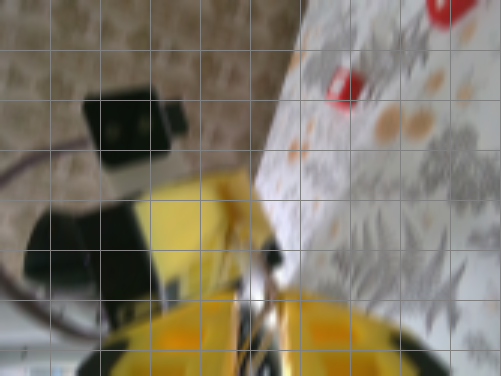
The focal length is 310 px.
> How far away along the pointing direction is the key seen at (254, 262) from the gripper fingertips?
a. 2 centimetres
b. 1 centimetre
b
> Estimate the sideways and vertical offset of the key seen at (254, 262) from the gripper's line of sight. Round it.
left by 0 centimetres; up by 1 centimetre
